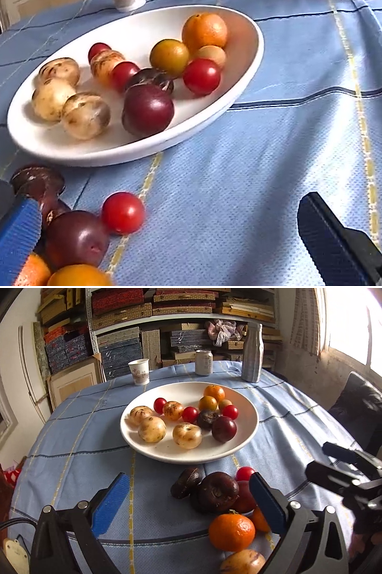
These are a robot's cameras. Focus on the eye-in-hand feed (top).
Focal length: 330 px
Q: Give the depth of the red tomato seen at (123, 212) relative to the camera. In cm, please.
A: 19.1
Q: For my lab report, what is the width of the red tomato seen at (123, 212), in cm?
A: 2.8
